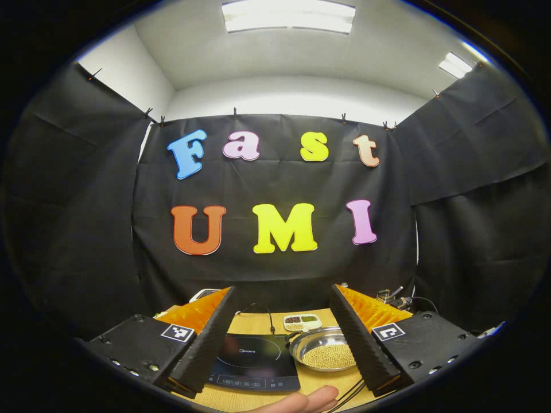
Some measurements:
Pixel (271, 104) appears at a camera distance of 1448 mm.
Measured from the camera, pixel (365, 267) is 893 mm away.
Pixel (326, 210) has a depth from the camera of 985 mm.
Between pixel (279, 281) and pixel (328, 174), the one lying at greater depth is pixel (328, 174).
The distance between the lens and pixel (264, 189) is 996 mm.
The distance between the lens and pixel (269, 122) is 1095 mm.
A string stretched from pixel (328, 174) to pixel (269, 122) would measure 546 mm.
